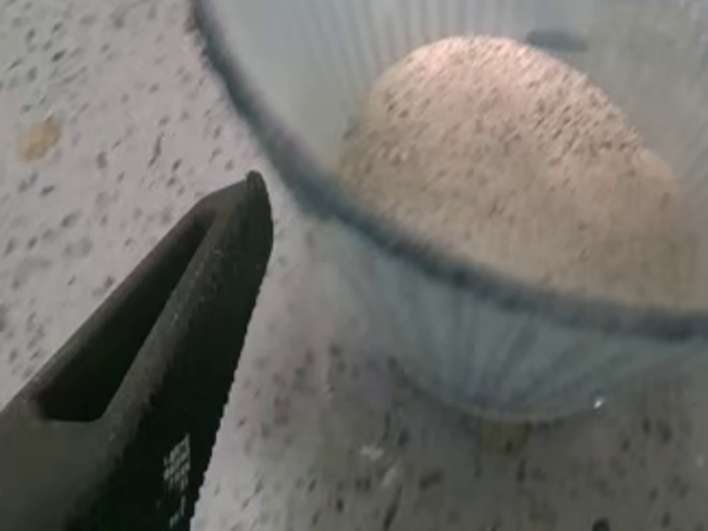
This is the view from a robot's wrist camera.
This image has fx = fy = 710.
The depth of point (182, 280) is 9.8cm.
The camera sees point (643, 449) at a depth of 14.4cm.
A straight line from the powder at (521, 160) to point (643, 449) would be 7.2cm long.
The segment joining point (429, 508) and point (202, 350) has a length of 7.1cm.
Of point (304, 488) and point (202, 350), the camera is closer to point (202, 350).
